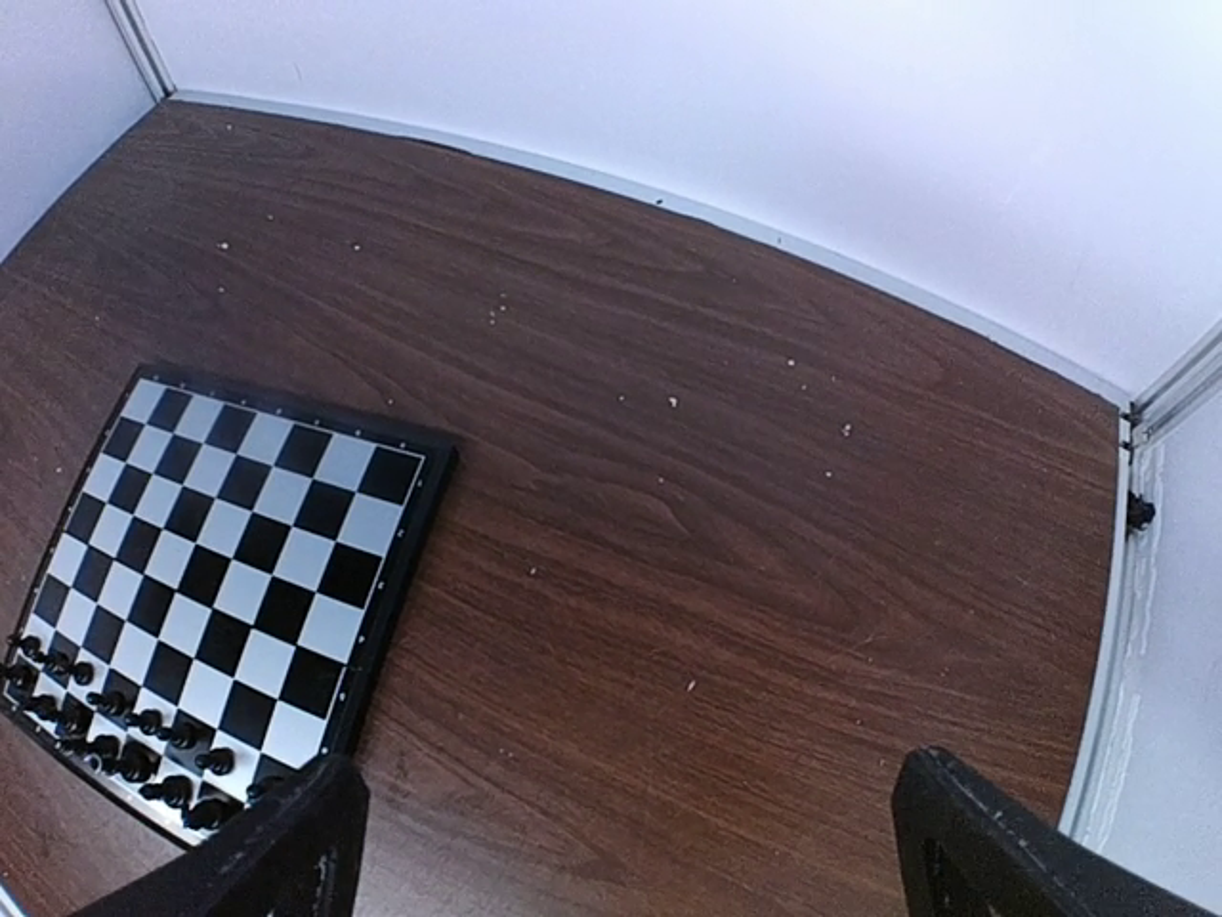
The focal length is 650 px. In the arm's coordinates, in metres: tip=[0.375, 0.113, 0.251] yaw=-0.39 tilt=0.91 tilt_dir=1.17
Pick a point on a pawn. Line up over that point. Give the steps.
Pawn: at (218, 759)
Going straight down, the gripper lands at: (622, 786)
Error right in the picture ≈ -0.220 m
Error up in the picture ≈ -0.006 m (measured parallel to the ground, though from here the point appears above the landing spot)
Picture right, in the arm's axes = (cos(yaw), sin(yaw)) = (cos(-0.39), sin(-0.39)) = (0.925, -0.380)
Picture up, in the arm's axes = (-sin(yaw), cos(yaw)) = (0.380, 0.925)
Move = error right × picture right + error up × picture up = -0.220 × (0.925, -0.380) + (-0.006) × (0.380, 0.925) = (-0.206, 0.078) m
New position = tip + move = (0.375, 0.113) + (-0.206, 0.078) = (0.169, 0.191) m
Length of the move = √((-0.206)² + 0.078²) = 0.220 m
Lined up to begin with (within 0.02 m)? 0.220 ≥ 0.02, so no
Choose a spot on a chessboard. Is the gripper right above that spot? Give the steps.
Chessboard: at (197, 648)
Going straight down, the gripper lands at: (622, 786)
Error right in the picture ≈ -0.246 m
Error up in the picture ≈ 0.054 m
Picture right, in the arm's axes = (cos(yaw), sin(yaw)) = (cos(-0.39), sin(-0.39)) = (0.925, -0.380)
Picture up, in the arm's axes = (-sin(yaw), cos(yaw)) = (0.380, 0.925)
Move = error right × picture right + error up × picture up = -0.246 × (0.925, -0.380) + 0.054 × (0.380, 0.925) = (-0.207, 0.143) m
New position = tip + move = (0.375, 0.113) + (-0.207, 0.143) = (0.168, 0.256) m
Length of the move = √((-0.207)² + 0.143²) = 0.252 m
Lined up (within 0.02 m)? 0.252 ≥ 0.02, so no
